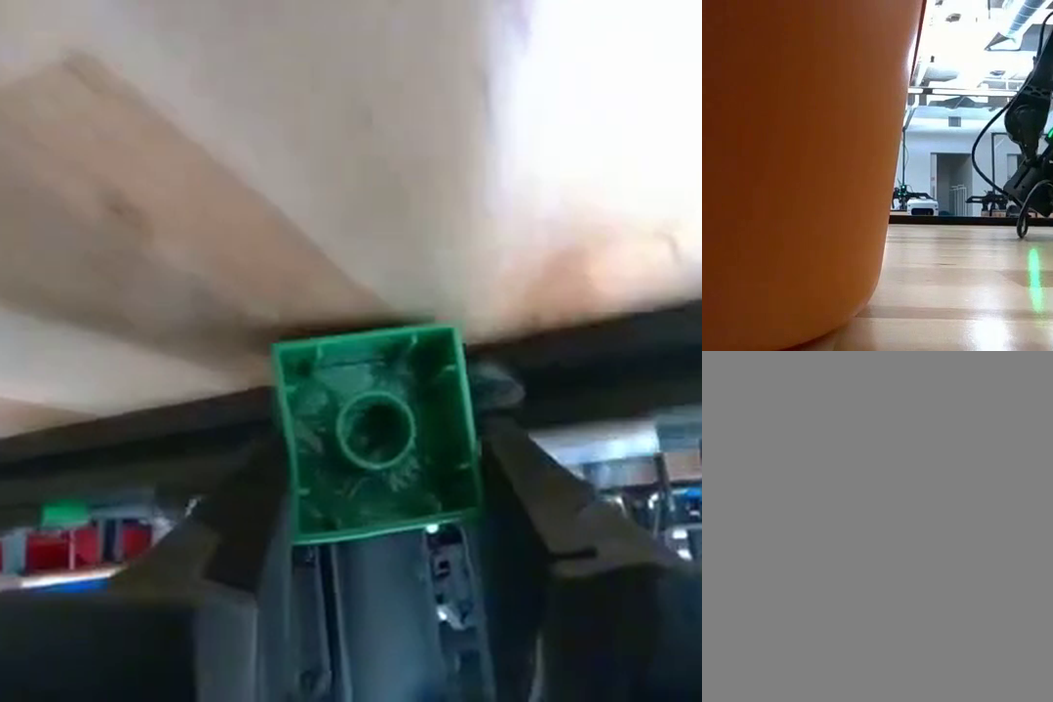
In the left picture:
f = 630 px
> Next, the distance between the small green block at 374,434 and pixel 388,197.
4 cm.
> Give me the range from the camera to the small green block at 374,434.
10 cm.
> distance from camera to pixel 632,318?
13 cm.
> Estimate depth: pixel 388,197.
7 cm.
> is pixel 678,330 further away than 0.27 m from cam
No.
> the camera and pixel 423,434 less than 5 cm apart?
No.
